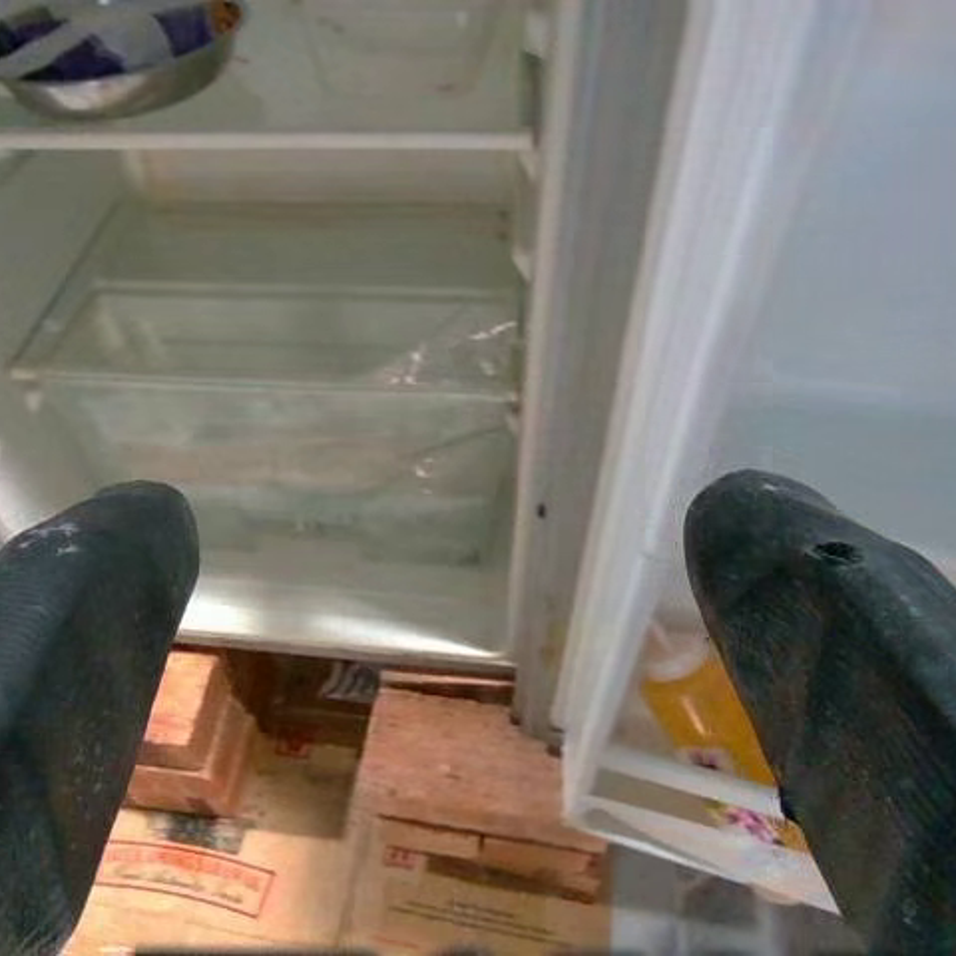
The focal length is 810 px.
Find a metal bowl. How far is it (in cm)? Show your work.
Position in the image: (140, 90)
Endpoints: (28, 107), (234, 44)
Size in the image = √((234 - 28)² + (107 - 44)²) = 215 px
True size ≈ 12.3 cm
Depth = focal length × true size / size in the image = 810 × 12.3 / 215 = 46.3 cm
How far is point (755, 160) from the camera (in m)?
0.187
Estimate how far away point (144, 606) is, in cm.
8.0
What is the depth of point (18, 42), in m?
0.480
